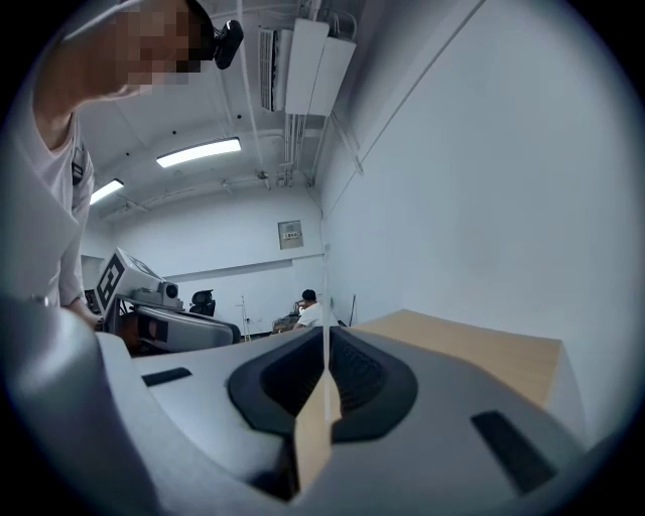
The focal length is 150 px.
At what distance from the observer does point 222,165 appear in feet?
7.085

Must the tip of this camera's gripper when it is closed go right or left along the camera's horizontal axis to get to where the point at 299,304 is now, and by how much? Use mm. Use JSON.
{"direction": "left", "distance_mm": 428}

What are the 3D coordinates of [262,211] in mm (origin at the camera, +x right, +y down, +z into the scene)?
(-1259, -860, 2794)

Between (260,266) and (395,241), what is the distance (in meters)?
2.460

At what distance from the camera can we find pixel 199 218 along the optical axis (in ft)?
8.133

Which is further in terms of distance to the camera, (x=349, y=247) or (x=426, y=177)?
(x=349, y=247)

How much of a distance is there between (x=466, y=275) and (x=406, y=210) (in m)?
0.537

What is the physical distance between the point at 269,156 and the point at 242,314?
2.962m

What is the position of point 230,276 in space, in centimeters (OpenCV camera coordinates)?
(-184.2, 41.7, 260.8)

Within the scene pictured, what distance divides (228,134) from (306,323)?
2740 millimetres

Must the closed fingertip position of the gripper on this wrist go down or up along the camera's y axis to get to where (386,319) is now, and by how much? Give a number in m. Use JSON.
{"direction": "down", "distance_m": 0.385}

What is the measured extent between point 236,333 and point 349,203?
178.0cm

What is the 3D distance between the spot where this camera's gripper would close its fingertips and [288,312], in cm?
296.8

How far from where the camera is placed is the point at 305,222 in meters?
2.954

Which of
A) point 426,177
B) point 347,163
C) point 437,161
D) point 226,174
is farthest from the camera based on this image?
point 226,174

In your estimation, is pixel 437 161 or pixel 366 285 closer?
pixel 437 161

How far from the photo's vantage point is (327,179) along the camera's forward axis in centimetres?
234.6

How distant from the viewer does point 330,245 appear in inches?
108.86

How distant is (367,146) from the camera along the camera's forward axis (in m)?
1.147

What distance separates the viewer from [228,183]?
2.362m

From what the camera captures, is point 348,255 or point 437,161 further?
point 348,255

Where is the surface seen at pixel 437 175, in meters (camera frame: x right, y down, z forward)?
(0.576, -0.410, 0.632)

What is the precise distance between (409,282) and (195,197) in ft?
12.878

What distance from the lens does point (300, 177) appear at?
2.839 metres

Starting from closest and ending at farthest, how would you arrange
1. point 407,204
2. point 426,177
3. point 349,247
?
point 426,177, point 407,204, point 349,247

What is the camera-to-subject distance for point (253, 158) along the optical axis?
222.3 cm

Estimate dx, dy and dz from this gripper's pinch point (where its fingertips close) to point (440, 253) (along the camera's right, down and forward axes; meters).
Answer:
(0.627, -0.061, 0.606)
